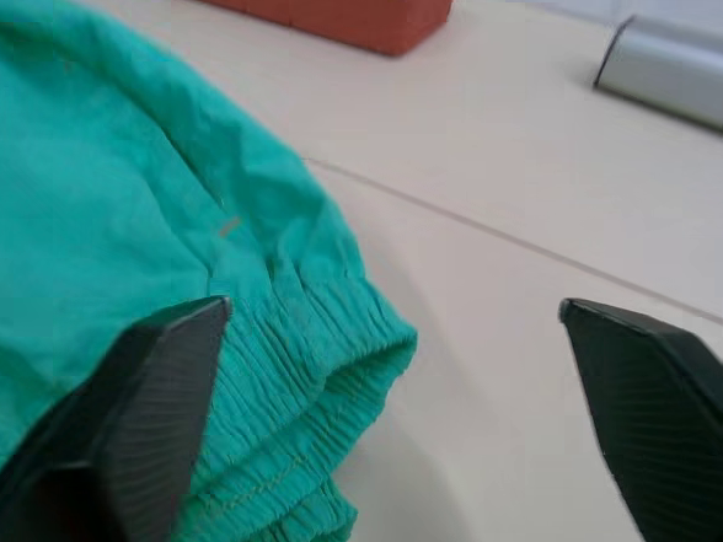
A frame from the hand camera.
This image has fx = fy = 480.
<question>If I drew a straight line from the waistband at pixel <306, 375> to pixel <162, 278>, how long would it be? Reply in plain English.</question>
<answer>0.058m or so.</answer>
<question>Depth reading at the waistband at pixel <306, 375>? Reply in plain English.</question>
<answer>Its depth is about 0.115m.</answer>
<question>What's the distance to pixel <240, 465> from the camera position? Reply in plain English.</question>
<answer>Around 0.106m.</answer>
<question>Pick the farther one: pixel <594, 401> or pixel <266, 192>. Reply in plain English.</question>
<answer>Pixel <266, 192> is more distant.</answer>
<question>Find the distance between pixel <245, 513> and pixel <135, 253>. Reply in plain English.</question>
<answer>0.087m or so.</answer>
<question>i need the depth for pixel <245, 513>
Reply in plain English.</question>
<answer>That's 0.102m.</answer>
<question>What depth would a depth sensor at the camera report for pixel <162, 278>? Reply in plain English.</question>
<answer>Somewhere near 0.143m.</answer>
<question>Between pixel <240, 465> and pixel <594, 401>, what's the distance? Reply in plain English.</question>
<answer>Best guess: 0.075m.</answer>
